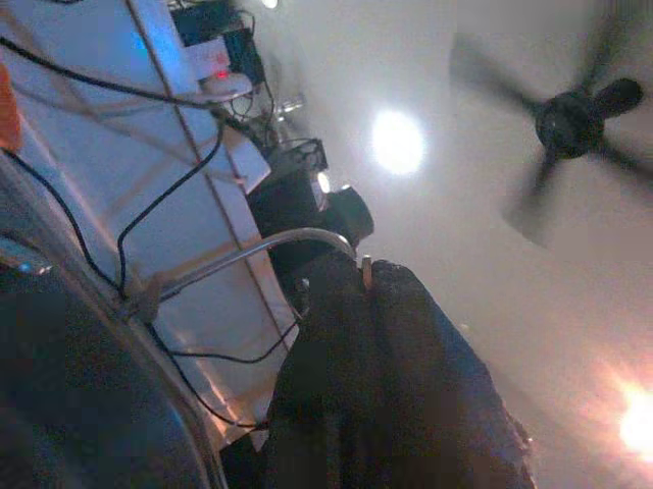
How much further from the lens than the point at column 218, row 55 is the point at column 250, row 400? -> The point at column 250, row 400 sits 257mm further back.
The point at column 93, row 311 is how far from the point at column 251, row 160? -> Just about 280mm.
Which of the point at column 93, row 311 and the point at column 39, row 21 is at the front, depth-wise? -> The point at column 39, row 21 is nearer.
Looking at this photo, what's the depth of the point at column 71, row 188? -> It's roughly 518mm from the lens.
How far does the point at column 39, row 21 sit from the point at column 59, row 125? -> That's roughly 115mm.
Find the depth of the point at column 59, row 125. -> I'd estimate 483mm.
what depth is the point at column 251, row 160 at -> Somewhere near 572mm.
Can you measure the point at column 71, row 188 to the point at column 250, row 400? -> Around 514mm, point to point.
